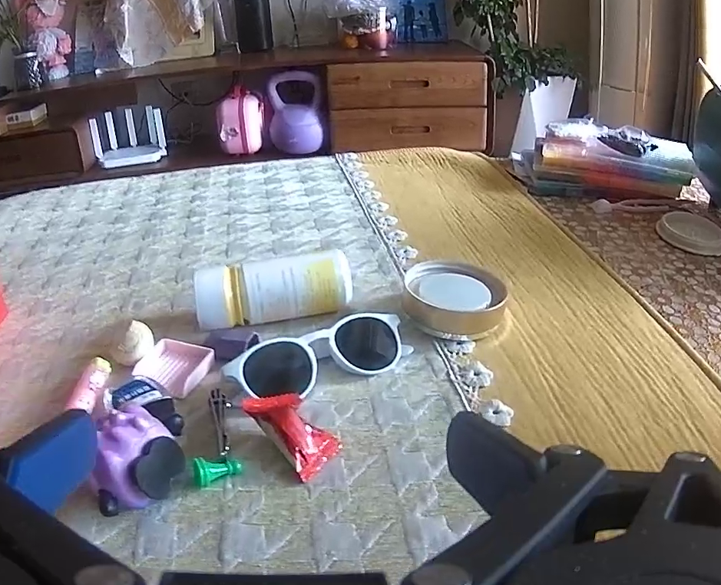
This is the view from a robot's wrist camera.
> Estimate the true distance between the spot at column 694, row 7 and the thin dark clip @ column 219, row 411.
172.0 centimetres
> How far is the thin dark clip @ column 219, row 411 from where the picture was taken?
31.6 centimetres
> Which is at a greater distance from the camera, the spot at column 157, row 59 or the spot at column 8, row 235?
The spot at column 157, row 59
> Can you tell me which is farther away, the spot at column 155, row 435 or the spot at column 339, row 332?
The spot at column 339, row 332
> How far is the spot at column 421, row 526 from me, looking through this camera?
26.0 centimetres
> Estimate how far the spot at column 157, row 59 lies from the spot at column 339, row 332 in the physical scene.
179.1 centimetres
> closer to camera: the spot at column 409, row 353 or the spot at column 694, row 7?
The spot at column 409, row 353
